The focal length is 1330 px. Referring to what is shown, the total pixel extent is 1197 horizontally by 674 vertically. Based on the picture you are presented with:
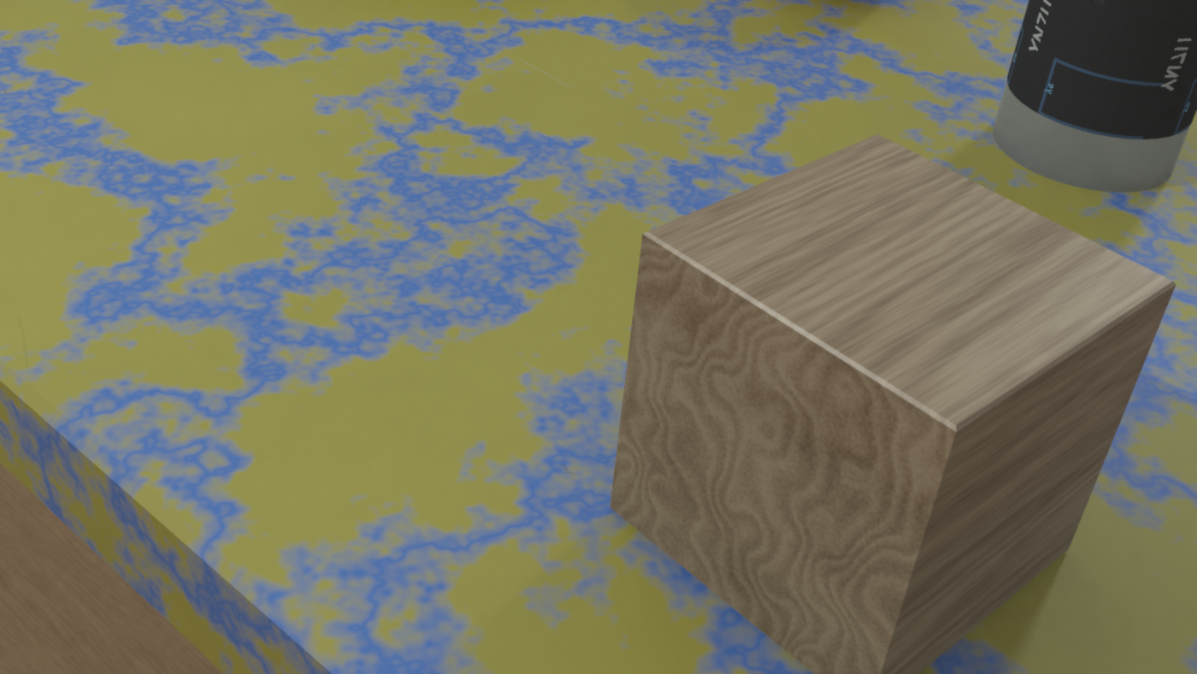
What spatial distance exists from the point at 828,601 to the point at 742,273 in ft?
0.162

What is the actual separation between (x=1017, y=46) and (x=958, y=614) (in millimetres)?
190

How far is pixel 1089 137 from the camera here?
12.94 inches

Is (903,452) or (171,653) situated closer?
(903,452)

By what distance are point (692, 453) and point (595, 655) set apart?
1.33 inches

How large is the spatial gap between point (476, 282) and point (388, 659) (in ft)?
0.333

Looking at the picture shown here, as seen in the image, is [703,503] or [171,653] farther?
[171,653]

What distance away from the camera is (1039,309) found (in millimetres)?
187

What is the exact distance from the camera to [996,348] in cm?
17.8

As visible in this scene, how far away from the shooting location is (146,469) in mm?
226

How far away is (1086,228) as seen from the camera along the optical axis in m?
0.320

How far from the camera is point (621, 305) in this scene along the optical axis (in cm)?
27.7

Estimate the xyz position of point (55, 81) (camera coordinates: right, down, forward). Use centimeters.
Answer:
(-13.7, -6.5, 33.7)

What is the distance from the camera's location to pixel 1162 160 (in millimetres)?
335

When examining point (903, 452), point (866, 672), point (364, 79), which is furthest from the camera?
point (364, 79)

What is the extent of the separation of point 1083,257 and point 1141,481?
6.6 cm

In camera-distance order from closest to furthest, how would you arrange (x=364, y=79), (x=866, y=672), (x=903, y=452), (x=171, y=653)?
(x=903, y=452) < (x=866, y=672) < (x=364, y=79) < (x=171, y=653)

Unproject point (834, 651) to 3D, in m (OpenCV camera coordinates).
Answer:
(0.035, 0.046, 0.196)

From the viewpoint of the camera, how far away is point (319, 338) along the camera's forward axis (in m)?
0.260

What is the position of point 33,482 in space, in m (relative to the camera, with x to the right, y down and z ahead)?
(-0.108, 0.028, 0.256)

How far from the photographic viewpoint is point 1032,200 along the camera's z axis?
0.329m

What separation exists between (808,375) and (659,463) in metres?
0.040
